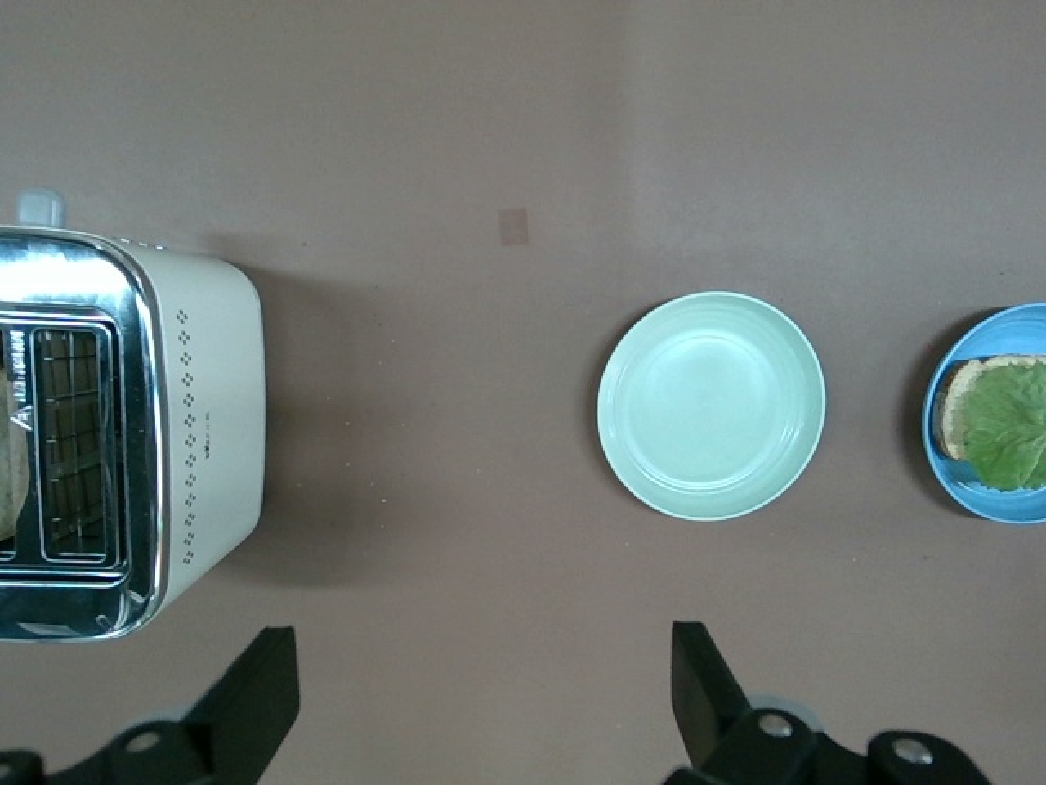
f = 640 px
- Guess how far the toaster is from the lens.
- Approx. 36.3cm
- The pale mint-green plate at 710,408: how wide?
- Approx. 20.0cm
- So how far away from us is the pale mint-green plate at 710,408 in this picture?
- Approx. 55.7cm
